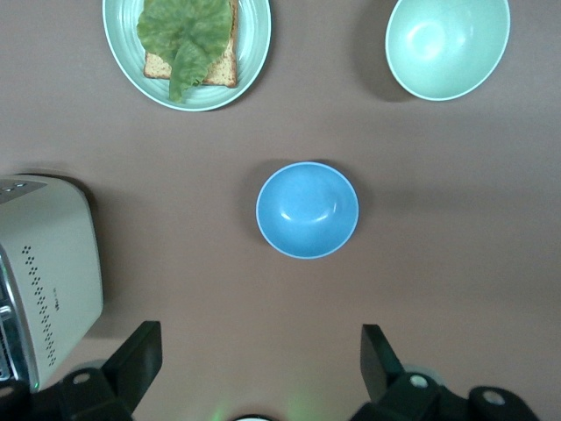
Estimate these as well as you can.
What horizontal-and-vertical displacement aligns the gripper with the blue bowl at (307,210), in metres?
right by 0.045 metres and up by 0.039 metres
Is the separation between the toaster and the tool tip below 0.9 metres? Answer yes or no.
yes
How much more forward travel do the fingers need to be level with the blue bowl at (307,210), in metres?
0.341 metres
